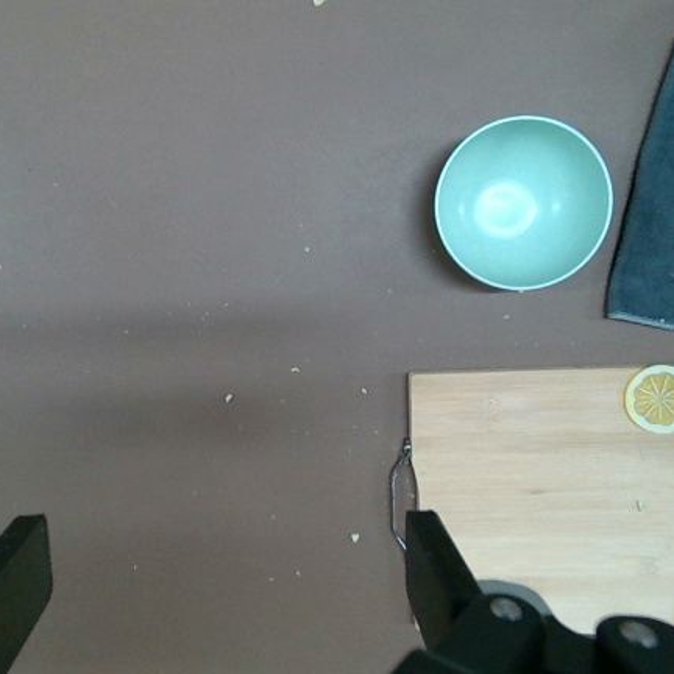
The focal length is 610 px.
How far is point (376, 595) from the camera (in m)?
0.553
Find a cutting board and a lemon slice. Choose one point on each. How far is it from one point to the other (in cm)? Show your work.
Cutting board: at (562, 501), depth ~ 51.7 cm
Lemon slice: at (662, 392), depth ~ 49.8 cm
Offset across the image ~ 12.2 cm
Depth offset = 51.7 - 49.8 = 1.9 cm
Total distance = sqrt(offset across the image**2 + depth offset**2) = sqrt(12.2**2 + 1.9**2) = 12.3 cm
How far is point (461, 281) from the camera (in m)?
0.523
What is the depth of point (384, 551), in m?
0.549
